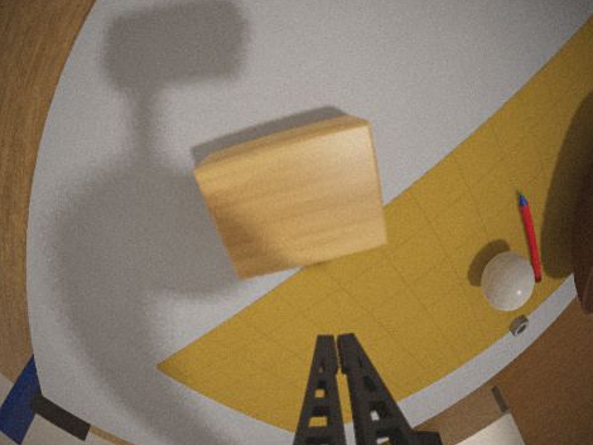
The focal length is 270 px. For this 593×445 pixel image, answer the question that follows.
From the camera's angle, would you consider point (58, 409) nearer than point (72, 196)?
No

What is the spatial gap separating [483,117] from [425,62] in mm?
46

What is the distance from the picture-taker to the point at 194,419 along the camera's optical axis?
0.25 m

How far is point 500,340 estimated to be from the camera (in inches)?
8.42

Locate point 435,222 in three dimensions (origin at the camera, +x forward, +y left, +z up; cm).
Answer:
(14.5, -8.0, 0.0)

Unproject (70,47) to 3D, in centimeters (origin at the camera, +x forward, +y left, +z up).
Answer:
(57.2, 76.0, 61.3)

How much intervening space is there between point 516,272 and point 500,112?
94 mm

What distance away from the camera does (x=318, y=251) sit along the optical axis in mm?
112

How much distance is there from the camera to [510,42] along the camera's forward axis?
3.87 inches

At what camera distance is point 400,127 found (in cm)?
12.1

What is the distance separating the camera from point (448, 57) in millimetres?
105

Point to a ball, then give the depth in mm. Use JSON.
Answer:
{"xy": [507, 281], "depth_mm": 132}

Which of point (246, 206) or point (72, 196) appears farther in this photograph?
point (72, 196)

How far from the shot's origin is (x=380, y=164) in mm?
129

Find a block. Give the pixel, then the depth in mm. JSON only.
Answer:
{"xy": [295, 196], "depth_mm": 100}

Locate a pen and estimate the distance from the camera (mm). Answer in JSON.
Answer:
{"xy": [530, 237], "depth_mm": 149}

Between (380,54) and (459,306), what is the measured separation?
0.18m

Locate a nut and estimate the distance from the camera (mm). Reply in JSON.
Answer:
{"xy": [517, 324], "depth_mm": 193}

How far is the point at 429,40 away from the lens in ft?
0.33
